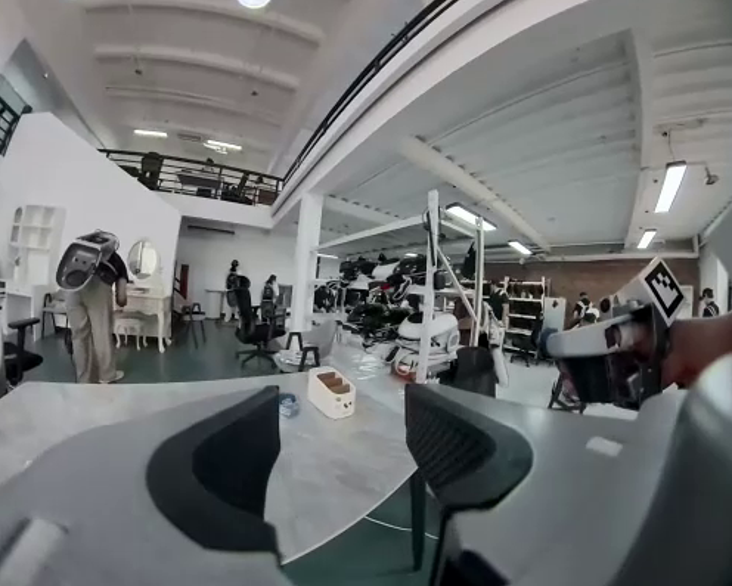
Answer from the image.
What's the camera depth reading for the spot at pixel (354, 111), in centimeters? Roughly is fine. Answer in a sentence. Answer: The estimated depth of the spot at pixel (354, 111) from the camera is 164 centimetres.
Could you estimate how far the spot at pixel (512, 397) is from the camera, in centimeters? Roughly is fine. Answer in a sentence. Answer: The range from the camera to the spot at pixel (512, 397) is 289 centimetres.
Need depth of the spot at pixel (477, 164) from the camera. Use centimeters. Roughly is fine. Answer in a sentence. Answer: Along the camera's viewing axis, the spot at pixel (477, 164) is 229 centimetres out.
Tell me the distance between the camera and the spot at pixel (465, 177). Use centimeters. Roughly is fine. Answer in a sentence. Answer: Seen from the camera, the spot at pixel (465, 177) lies at a depth of 244 centimetres.
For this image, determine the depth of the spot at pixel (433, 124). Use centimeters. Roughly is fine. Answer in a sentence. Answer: In this image, the depth of the spot at pixel (433, 124) is roughly 172 centimetres.
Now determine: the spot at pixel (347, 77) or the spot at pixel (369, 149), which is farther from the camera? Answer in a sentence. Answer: Of the spot at pixel (347, 77) and the spot at pixel (369, 149), the one farther from the camera is the spot at pixel (347, 77).
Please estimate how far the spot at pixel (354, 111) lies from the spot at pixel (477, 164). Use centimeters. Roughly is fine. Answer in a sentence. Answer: A straight line from the spot at pixel (354, 111) to the spot at pixel (477, 164) would be 157 centimetres long.
